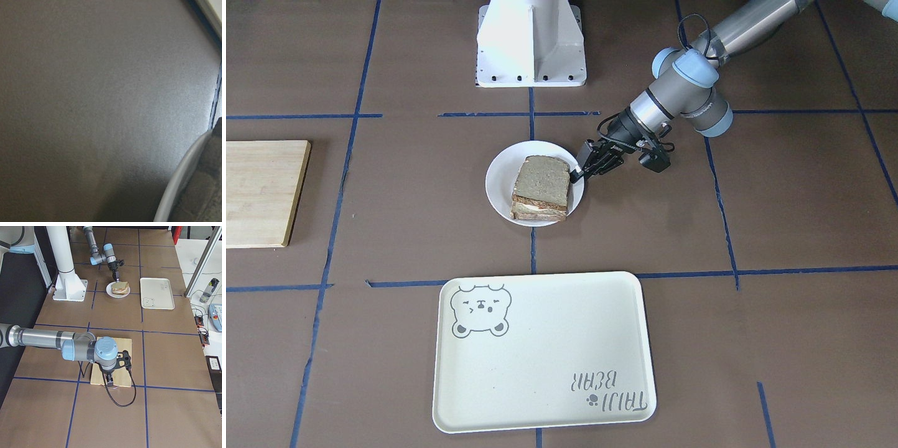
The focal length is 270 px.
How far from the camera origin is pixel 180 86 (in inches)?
8.43

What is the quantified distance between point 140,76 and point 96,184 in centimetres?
7.5

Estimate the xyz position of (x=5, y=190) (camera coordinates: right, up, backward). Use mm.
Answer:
(-44, -33, -116)

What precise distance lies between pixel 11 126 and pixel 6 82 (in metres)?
0.02

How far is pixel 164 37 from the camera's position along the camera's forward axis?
7.87 inches

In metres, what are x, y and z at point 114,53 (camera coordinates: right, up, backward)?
(0.002, 0.034, -0.162)

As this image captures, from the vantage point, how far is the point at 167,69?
20.2 centimetres

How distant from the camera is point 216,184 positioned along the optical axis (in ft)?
0.52

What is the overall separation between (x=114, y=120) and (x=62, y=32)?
5.7 centimetres

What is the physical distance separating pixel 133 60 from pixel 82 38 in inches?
1.65

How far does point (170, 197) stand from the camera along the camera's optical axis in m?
0.15

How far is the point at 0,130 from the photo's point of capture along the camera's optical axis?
0.377ft

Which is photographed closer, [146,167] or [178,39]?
[146,167]

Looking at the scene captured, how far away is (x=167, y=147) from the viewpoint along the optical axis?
0.20 meters

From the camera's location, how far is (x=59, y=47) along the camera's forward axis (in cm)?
13.6

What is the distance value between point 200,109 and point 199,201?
10.2cm

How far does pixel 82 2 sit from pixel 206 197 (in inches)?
5.16

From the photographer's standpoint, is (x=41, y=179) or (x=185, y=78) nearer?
(x=41, y=179)

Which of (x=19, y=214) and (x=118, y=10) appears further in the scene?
(x=118, y=10)

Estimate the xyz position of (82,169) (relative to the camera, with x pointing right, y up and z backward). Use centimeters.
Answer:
(-1.5, -3.1, -14.4)

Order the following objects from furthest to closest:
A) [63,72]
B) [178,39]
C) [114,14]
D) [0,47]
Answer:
[178,39], [114,14], [63,72], [0,47]

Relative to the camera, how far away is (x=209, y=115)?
25.1cm

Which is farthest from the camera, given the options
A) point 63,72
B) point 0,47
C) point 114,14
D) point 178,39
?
point 178,39
